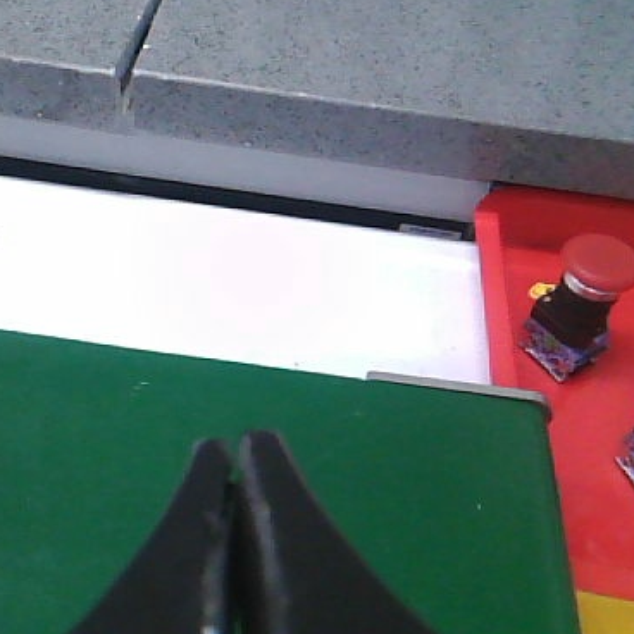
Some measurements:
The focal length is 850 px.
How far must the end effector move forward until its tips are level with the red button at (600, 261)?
29.1 centimeters

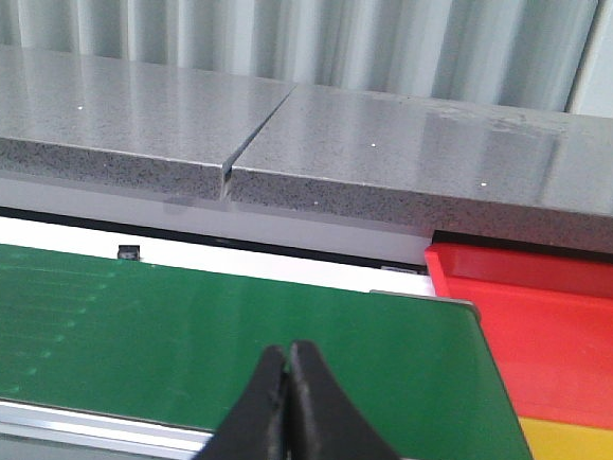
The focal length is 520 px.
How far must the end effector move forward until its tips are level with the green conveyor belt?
17.1 centimeters

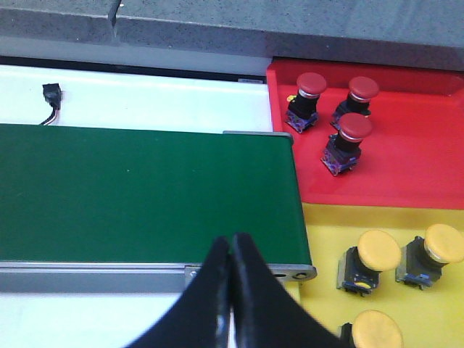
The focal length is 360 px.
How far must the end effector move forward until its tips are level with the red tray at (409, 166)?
34.7 centimeters

